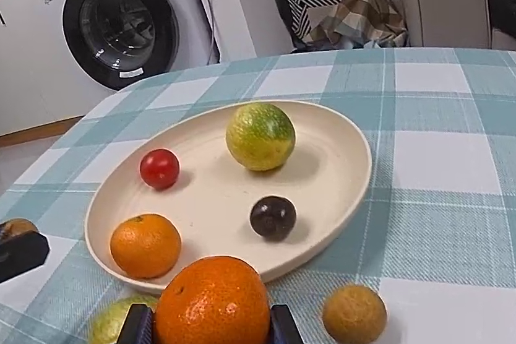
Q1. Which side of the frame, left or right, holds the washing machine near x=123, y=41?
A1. Left.

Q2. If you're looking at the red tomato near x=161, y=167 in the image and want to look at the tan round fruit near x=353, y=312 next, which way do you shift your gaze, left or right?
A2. Right.

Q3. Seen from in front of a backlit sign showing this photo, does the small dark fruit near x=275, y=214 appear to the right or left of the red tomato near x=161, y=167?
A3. Right.

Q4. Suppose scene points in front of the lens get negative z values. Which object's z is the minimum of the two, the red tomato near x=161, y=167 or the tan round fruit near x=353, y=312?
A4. The red tomato.

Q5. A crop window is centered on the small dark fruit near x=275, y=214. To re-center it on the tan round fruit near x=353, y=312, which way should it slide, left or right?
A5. Right.

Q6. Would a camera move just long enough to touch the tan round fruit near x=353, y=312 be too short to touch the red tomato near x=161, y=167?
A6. Yes.

